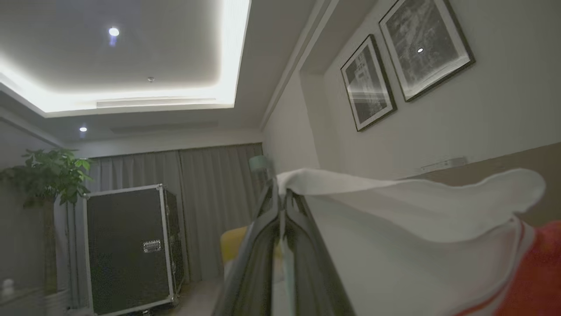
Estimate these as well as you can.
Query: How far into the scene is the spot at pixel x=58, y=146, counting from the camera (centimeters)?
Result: About 283.6 centimeters.
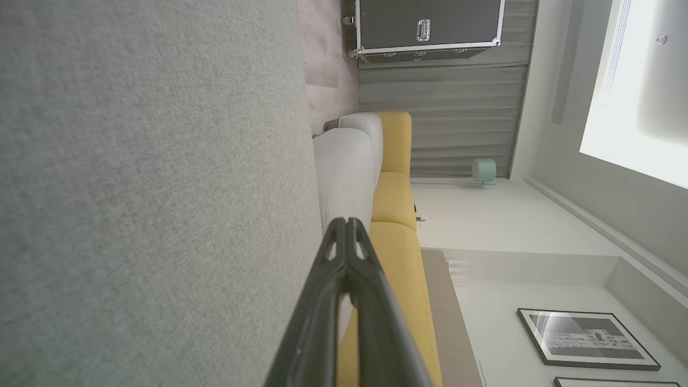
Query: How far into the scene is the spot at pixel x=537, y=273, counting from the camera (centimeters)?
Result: About 193.7 centimeters.
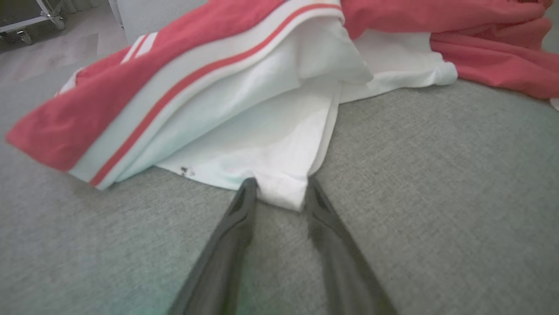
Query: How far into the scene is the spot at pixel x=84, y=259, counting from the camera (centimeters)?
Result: About 8.0 centimeters.
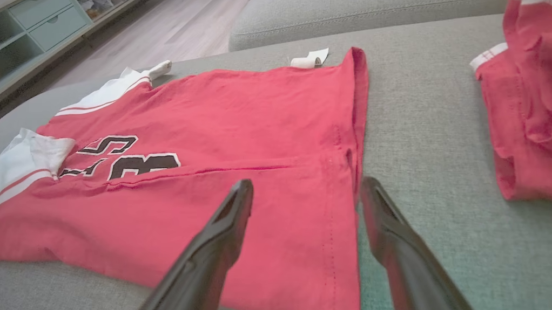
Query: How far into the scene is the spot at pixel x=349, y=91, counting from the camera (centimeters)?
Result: About 21.1 centimeters.
